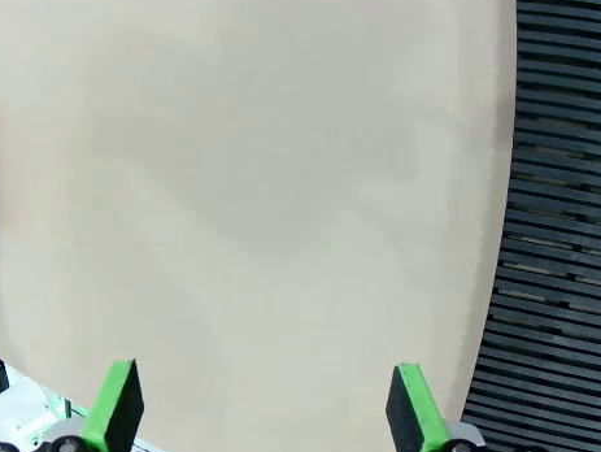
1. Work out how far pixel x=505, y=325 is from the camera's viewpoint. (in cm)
Its depth is about 24.0cm.
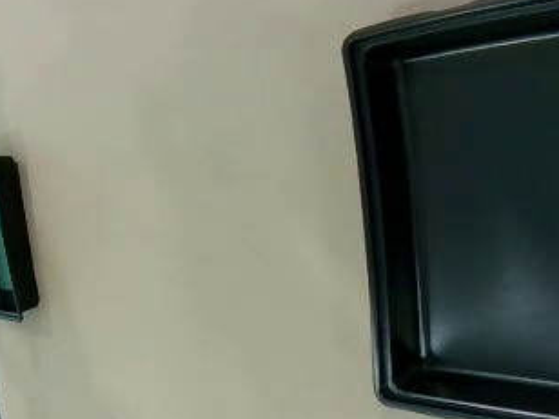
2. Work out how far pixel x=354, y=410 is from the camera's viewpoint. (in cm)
Its depth is about 38.1cm.
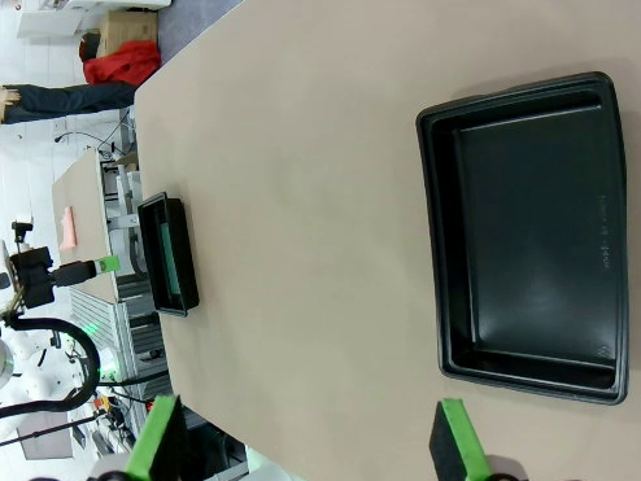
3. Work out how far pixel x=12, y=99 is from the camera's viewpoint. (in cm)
Its depth is about 221.2cm.
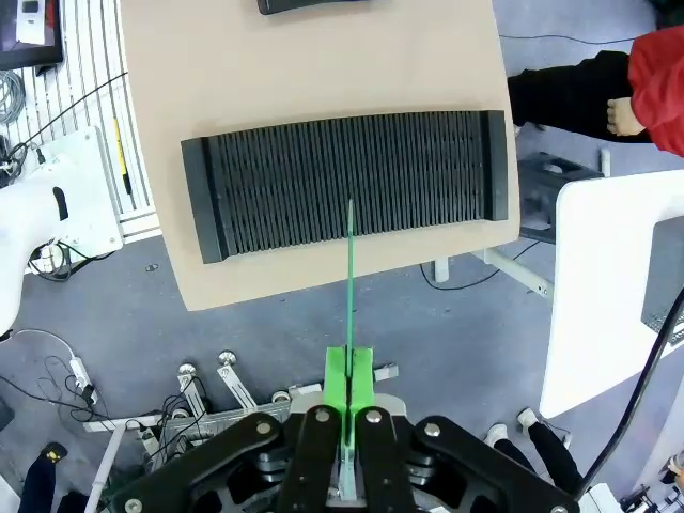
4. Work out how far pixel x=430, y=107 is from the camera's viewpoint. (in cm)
Its depth is about 55.2cm.
